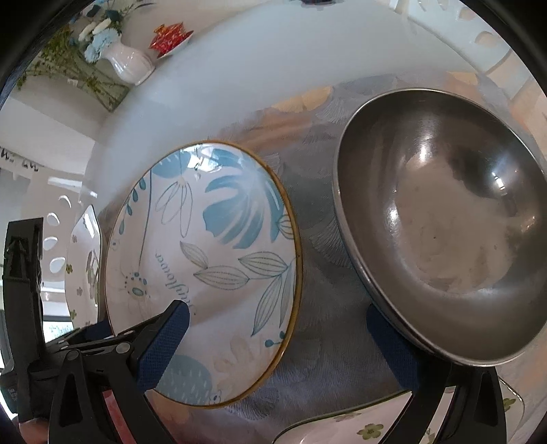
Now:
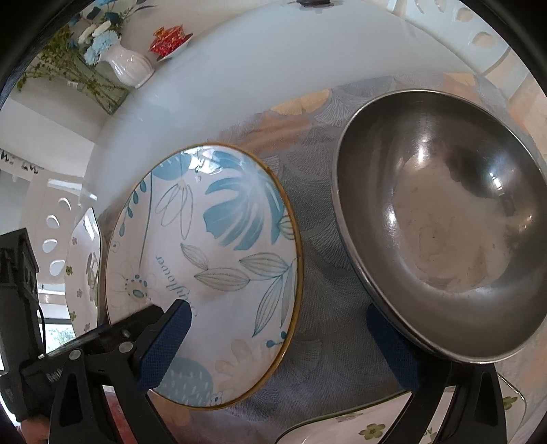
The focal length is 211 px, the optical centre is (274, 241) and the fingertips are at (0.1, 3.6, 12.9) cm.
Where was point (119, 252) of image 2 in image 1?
[119, 250]
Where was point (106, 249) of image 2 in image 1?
[106, 247]
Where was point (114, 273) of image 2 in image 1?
[114, 270]
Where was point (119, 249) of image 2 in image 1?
[119, 247]
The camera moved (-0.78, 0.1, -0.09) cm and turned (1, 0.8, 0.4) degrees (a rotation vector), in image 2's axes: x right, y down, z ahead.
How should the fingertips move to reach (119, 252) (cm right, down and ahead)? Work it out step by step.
In image 1: (119, 250)
Lens distortion: too large to triangulate
Depth ≈ 18.3 cm
Right of the camera ≈ -16.8 cm
Down from the camera ≈ 1.2 cm
Offset = (right, down, depth) - fingertips = (-16.8, 1.2, 18.3) - (0.1, 3.6, 12.9) = (-16.9, -2.4, 5.4) cm
If I closed now, would that point be between the fingertips? no
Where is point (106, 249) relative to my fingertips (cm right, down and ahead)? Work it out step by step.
In image 1: (106, 247)
Lens distortion: too large to triangulate
Depth ≈ 19.3 cm
Right of the camera ≈ -20.2 cm
Down from the camera ≈ 0.9 cm
Offset = (right, down, depth) - fingertips = (-20.2, 0.9, 19.3) - (0.1, 3.6, 12.9) = (-20.3, -2.7, 6.4) cm
If I closed now, would that point be between the fingertips? no
